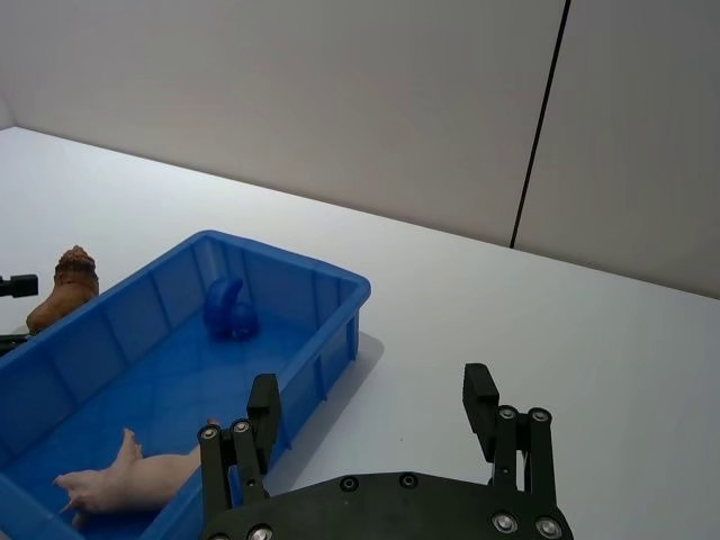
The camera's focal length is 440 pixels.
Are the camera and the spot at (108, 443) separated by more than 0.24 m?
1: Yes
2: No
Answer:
1
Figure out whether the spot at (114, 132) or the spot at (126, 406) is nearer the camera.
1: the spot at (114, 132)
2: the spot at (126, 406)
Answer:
2
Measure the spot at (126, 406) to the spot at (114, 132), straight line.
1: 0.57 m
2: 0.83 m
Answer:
1
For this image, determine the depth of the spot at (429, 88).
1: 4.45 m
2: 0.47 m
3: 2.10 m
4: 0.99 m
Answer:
2
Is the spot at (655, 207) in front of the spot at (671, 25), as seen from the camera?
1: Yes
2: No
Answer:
2
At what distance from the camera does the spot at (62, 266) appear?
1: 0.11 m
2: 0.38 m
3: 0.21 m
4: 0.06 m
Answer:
2
